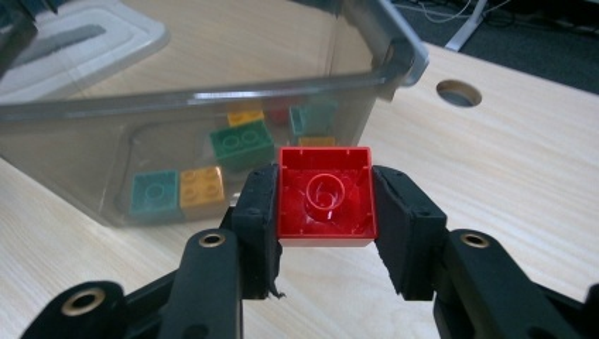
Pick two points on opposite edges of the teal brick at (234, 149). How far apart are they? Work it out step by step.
Actual size ≈ 3.4 cm
Edge pixels: (214, 154), (272, 140)
Apparent size = sqrt((272 - 214)^2 + (154 - 140)^2) = 60 px
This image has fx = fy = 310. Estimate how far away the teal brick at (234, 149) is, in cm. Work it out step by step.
Depth = focal length * actual size / apparent size = 310 * 3.4 / 60 = 17.6 cm
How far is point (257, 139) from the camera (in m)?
0.170
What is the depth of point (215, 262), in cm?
6.1
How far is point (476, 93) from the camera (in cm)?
35.0
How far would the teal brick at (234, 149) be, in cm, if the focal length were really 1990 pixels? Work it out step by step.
Depth = focal length * actual size / apparent size = 1990 * 3.4 / 60 = 112.8 cm
